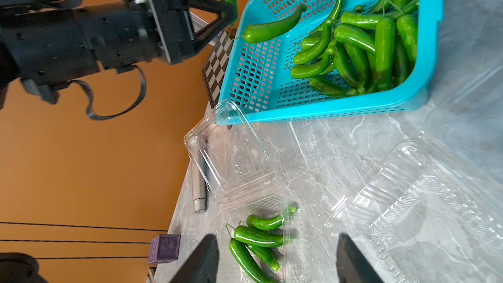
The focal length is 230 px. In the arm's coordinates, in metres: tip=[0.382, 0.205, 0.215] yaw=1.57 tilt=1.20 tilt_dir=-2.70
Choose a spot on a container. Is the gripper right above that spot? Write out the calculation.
Container: pixel (478, 266)
Spot straight below the gripper: (438, 257)
Offset right in the image ≈ 0.028 m
Offset up in the image ≈ -0.006 m
Image right, in the arm's axes = (cos(yaw), sin(yaw)) = (cos(1.57), sin(1.57)) = (0.001, 1.000)
Image up, in the arm's axes = (-sin(yaw), cos(yaw)) = (-1.000, 0.001)
Move = offset right × image right + offset up × image up = 0.028 × (0.001, 1.000) + (-0.006) × (-1.000, 0.001) = (0.006, 0.028) m
Target = tip + move = (0.382, 0.205) + (0.006, 0.028) = (0.388, 0.233) m
Distance to move = √(0.006² + 0.028²) = 0.029 m
Lined up (within 0.02 m)? 0.029 ≥ 0.02, so no
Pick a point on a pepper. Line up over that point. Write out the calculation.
Pepper: pixel (267, 33)
Spot straight below the gripper: (438, 257)
Offset right in the image ≈ -0.074 m
Offset up in the image ≈ 0.224 m
Image right, in the arm's axes = (cos(yaw), sin(yaw)) = (cos(1.57), sin(1.57)) = (0.001, 1.000)
Image up, in the arm's axes = (-sin(yaw), cos(yaw)) = (-1.000, 0.001)
Move = offset right × image right + offset up × image up = -0.074 × (0.001, 1.000) + 0.224 × (-1.000, 0.001) = (-0.224, -0.074) m
Target = tip + move = (0.382, 0.205) + (-0.224, -0.074) = (0.158, 0.131) m
Distance to move = √((-0.224)² + (-0.074)²) = 0.236 m
Lined up before the move (within 0.02 m)? 0.236 ≥ 0.02, so no
